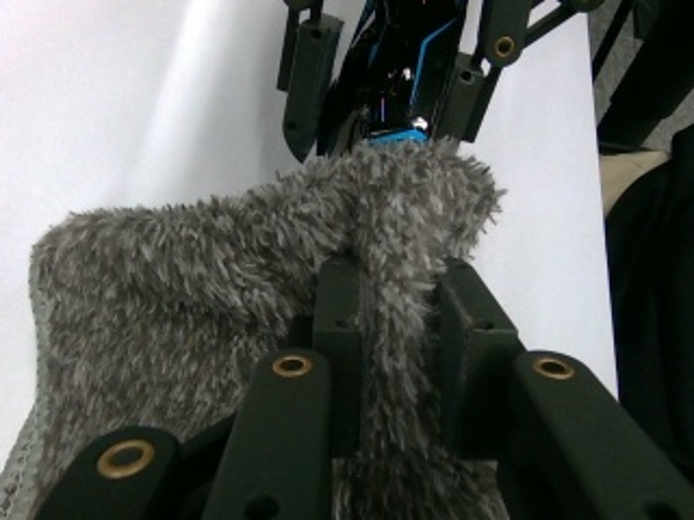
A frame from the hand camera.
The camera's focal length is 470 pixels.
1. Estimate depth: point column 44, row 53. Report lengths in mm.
197 millimeters
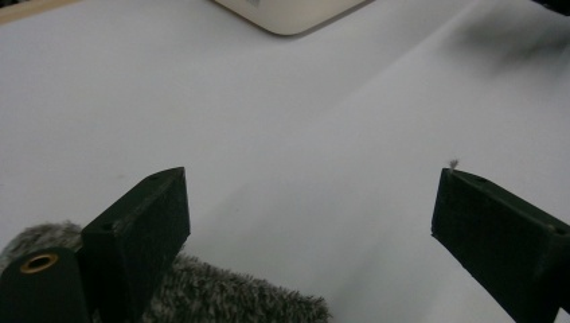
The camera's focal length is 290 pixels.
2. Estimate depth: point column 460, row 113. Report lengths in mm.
244 millimeters
